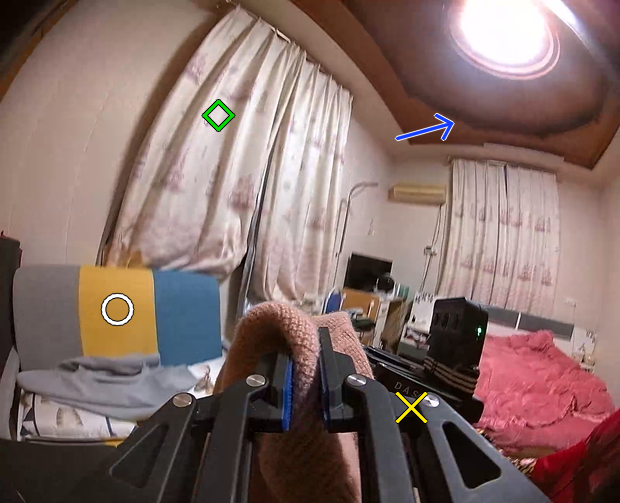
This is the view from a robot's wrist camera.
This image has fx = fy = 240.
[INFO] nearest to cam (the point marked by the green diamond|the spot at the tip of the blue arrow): The point marked by the green diamond
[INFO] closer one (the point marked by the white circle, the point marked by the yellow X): The point marked by the yellow X
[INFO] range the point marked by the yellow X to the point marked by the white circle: 1.11 m
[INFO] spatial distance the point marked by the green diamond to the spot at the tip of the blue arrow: 2.54 m
